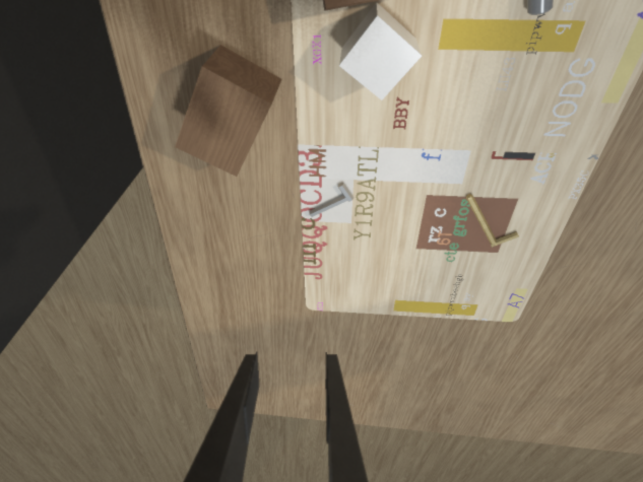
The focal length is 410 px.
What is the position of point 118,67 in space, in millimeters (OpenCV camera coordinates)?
(-133, -114, 271)

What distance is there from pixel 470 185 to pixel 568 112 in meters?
0.08

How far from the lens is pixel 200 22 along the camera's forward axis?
249mm

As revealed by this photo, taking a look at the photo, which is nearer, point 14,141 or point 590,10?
point 590,10

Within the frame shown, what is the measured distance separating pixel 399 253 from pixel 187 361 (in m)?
1.74

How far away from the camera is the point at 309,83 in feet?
0.88

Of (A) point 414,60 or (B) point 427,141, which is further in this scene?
(B) point 427,141

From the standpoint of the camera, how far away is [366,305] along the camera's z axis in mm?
408

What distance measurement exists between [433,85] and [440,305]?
21.7 centimetres

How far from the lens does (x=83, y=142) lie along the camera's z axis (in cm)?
79.8

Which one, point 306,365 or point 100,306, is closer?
point 306,365

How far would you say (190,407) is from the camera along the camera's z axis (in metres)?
2.17

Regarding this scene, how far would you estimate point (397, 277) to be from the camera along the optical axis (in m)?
0.38

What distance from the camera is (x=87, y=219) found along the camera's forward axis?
836 mm

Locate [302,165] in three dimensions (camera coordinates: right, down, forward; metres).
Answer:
(-0.014, -0.056, 0.308)

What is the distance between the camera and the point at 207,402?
572 mm

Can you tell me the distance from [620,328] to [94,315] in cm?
178.7

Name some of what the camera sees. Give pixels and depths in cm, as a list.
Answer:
- hex key (334, 202): 32.2 cm
- block (379, 52): 22.1 cm
